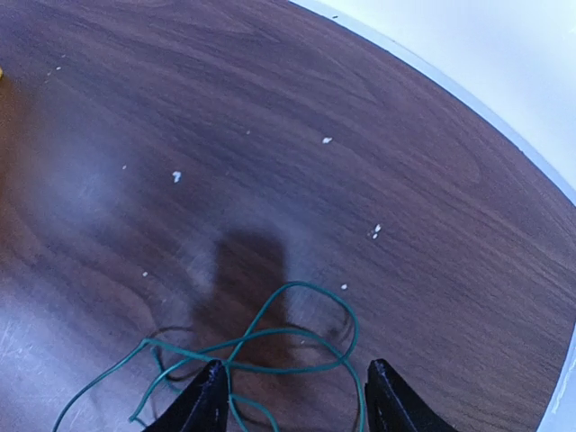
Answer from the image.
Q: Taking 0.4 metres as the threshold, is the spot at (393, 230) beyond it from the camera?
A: No.
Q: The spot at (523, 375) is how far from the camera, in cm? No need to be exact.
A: 16 centimetres.
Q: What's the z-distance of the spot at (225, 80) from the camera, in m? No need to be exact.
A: 0.17 metres.
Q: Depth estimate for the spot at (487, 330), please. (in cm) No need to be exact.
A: 16 centimetres.
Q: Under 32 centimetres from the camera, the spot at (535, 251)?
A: Yes.
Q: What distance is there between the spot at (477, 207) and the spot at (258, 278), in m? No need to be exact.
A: 0.15 metres.
